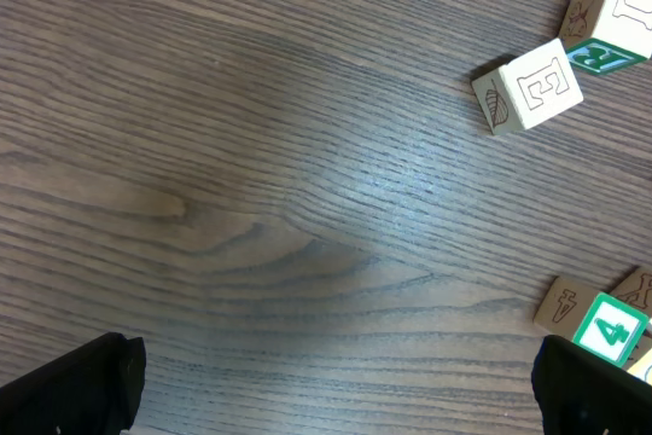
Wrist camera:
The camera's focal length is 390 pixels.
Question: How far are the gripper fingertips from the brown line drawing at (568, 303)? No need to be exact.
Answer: Estimated at 16 cm.

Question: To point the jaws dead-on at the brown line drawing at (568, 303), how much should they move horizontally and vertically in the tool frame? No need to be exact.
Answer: The gripper should go 12 cm right and 5 cm down.

